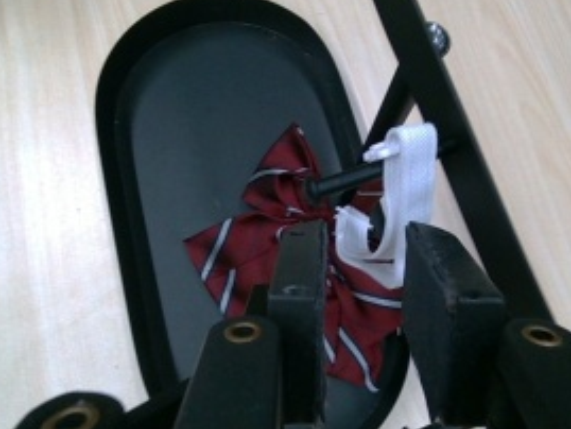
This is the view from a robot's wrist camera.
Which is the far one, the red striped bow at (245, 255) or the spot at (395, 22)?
the red striped bow at (245, 255)

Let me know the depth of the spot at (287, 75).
325 mm

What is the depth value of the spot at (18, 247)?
295 mm

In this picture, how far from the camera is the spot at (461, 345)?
71 mm

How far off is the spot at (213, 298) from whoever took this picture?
285 mm

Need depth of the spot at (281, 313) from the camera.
75 mm

